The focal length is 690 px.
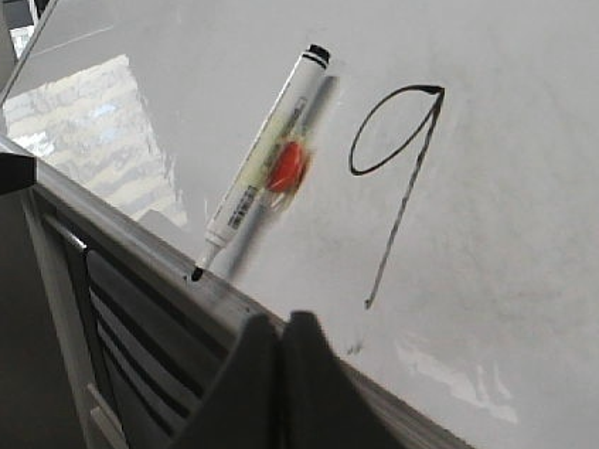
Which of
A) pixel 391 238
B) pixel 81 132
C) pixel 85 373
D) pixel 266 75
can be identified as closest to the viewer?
pixel 391 238

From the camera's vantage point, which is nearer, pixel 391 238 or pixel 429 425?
pixel 429 425

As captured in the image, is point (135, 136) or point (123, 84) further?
point (123, 84)

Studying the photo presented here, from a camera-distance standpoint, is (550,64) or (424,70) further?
(424,70)

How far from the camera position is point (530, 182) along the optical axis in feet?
0.873

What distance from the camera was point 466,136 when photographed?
0.968ft

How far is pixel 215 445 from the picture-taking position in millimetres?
76

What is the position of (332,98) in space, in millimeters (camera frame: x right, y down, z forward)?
(18, -68, 370)

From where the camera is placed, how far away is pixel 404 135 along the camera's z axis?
0.321 meters

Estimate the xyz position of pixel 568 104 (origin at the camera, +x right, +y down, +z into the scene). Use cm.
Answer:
(10.2, -4.6, 26.6)

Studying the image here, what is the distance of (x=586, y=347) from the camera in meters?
0.231

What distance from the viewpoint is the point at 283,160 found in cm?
36.4

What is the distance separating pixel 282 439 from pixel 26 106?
744 mm

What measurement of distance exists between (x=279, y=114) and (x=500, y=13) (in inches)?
4.66

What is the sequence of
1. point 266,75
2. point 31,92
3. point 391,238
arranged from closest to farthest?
point 391,238 → point 266,75 → point 31,92

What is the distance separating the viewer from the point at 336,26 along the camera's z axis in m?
0.390

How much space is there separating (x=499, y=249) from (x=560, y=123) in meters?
0.053

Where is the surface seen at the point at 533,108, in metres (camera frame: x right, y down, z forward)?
(0.093, -0.046, 0.276)

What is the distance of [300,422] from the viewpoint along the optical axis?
0.083 m

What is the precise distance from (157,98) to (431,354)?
336 mm

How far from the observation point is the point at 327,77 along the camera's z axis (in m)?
0.379

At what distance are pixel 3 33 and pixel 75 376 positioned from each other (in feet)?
1.717

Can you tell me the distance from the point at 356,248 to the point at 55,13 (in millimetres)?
642
